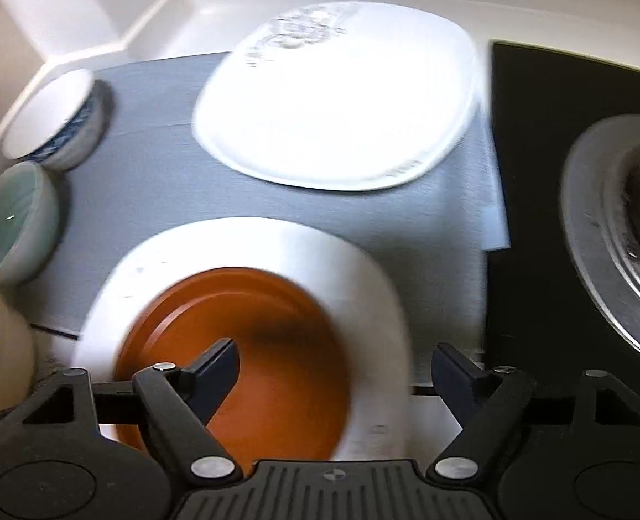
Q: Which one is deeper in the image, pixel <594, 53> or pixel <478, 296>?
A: Pixel <594, 53>.
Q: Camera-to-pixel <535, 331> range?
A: Approximately 213 mm.
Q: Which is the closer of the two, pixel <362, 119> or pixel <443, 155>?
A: Pixel <443, 155>.
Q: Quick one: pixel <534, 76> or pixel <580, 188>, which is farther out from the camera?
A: Pixel <534, 76>.
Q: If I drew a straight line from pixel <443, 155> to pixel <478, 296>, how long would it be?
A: Approximately 97 mm.
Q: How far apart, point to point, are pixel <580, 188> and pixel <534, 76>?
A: Approximately 122 mm.
